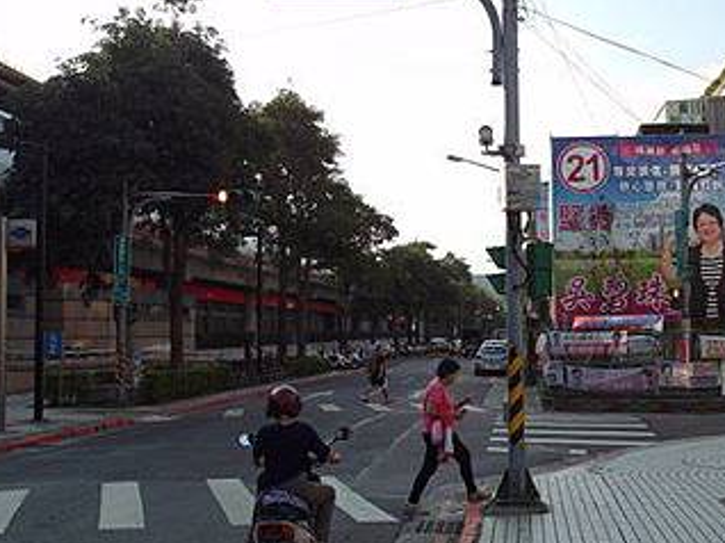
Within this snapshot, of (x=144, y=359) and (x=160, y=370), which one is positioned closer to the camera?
(x=160, y=370)

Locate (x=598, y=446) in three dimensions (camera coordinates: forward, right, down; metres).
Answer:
(20.69, 4.58, 3.40)

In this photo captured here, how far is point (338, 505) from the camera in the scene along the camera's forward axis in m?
13.1

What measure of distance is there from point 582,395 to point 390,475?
14284mm

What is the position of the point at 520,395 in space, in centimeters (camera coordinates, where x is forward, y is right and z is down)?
(1214, 179, 141)

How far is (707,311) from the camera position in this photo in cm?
4102

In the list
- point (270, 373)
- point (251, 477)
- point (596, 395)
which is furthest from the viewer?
point (270, 373)

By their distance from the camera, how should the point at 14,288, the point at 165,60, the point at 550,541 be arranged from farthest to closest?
the point at 14,288, the point at 165,60, the point at 550,541

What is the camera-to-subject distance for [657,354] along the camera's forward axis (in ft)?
98.9

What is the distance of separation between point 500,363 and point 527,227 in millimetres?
38545

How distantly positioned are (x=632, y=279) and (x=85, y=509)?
3075 cm

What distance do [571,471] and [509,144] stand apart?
6.13 meters

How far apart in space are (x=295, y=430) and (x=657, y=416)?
20.1 m

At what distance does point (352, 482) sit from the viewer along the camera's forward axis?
15387mm

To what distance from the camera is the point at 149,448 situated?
20.8 meters

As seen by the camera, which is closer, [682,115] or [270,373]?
[270,373]

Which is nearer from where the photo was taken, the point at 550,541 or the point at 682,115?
the point at 550,541

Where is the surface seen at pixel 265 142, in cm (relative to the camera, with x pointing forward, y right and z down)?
(4447, -385, -520)

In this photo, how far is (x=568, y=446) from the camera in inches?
817

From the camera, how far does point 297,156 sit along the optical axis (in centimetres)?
5462

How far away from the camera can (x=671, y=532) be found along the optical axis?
10.3 m

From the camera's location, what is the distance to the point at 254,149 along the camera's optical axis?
142 feet

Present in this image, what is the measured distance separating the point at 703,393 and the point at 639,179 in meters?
13.5
